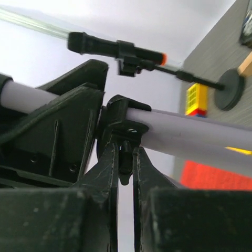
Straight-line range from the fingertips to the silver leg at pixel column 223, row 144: 7cm.
